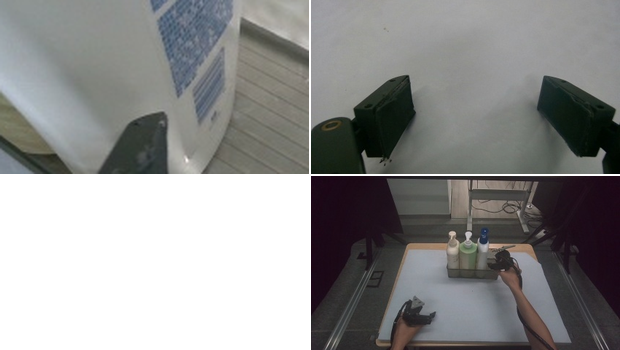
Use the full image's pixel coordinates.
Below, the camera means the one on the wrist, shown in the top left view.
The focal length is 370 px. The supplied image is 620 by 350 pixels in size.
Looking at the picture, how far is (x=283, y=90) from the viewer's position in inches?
8.12

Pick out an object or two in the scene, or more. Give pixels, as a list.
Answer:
- white bottle (70, 25)

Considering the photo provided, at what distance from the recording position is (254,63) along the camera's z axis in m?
0.22

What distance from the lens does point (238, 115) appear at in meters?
0.20

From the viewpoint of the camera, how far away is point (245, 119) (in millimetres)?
200

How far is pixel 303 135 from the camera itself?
0.622ft

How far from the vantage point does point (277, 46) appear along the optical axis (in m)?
0.22

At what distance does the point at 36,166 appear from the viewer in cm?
19.5

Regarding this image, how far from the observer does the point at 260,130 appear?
19.5 cm
